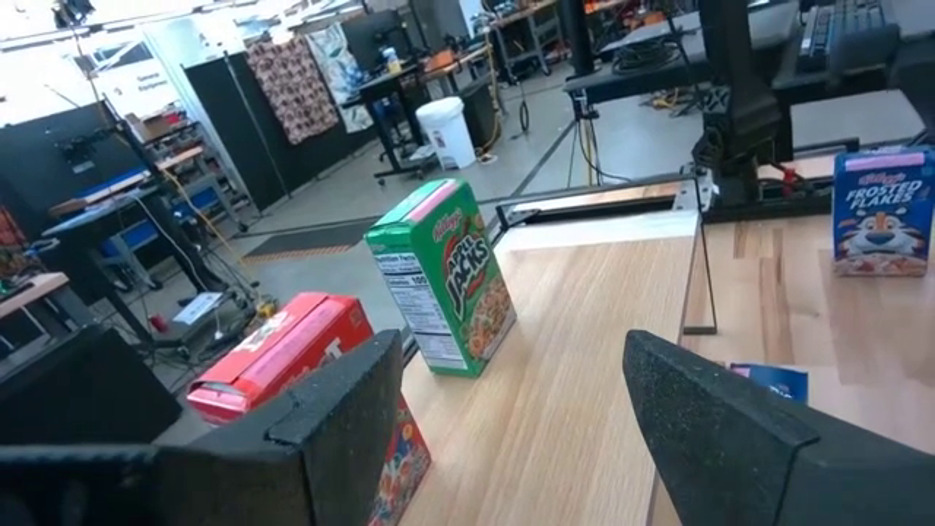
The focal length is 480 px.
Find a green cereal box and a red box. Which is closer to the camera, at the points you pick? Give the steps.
Green cereal box: at (427, 240), depth ≈ 29.3 cm
Red box: at (319, 326), depth ≈ 21.2 cm
Compare the depths: 21.2 < 29.3
Closer to the camera: red box
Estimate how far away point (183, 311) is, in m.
3.12
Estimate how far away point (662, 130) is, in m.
3.45
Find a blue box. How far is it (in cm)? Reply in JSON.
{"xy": [881, 209], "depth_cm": 44.8}
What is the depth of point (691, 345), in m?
0.48
